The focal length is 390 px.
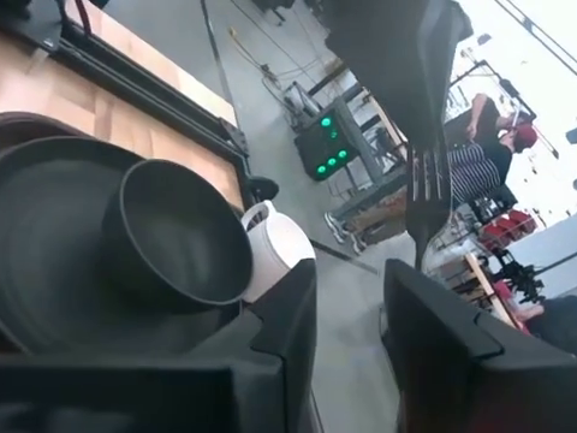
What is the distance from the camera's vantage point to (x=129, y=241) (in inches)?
11.59

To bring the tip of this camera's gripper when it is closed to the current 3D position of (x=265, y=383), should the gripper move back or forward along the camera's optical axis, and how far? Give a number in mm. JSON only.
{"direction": "back", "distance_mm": 59}

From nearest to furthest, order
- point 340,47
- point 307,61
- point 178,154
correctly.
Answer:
point 340,47 → point 178,154 → point 307,61

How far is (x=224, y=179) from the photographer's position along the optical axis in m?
0.617

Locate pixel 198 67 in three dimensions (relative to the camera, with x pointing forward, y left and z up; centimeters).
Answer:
(296.1, 66.8, 111.4)

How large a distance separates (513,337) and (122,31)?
68.3cm

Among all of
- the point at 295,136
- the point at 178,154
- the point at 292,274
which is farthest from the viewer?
the point at 295,136

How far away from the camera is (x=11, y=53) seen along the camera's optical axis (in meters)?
0.417

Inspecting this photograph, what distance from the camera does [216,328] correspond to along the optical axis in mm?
405

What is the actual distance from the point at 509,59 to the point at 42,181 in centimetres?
484.9

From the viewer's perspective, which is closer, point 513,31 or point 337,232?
point 337,232

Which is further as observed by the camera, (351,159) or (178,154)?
(351,159)

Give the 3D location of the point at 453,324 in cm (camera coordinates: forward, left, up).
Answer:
(6.6, -2.9, -1.9)

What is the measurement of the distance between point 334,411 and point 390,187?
1993 millimetres

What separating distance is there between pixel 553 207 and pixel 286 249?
14.350 feet

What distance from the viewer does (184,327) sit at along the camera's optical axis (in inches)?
14.95

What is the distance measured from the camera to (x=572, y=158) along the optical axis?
150.40 inches

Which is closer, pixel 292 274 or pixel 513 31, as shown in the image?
pixel 292 274

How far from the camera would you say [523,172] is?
4.041 meters

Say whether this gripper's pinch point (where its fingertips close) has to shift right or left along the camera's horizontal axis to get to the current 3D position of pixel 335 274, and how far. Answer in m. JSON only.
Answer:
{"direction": "right", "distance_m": 0.350}

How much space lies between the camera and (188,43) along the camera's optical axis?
9.901 ft

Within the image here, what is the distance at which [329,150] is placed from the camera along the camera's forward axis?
11.525ft

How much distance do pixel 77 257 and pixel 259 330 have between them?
0.321m

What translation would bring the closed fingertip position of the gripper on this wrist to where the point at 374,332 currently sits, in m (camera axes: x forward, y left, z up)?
(2.861, -0.648, -0.875)

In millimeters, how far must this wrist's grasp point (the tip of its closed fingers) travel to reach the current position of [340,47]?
159

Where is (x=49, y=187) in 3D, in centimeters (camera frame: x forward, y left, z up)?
(34.4, 20.4, 2.5)

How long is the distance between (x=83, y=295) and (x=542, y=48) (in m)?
4.930
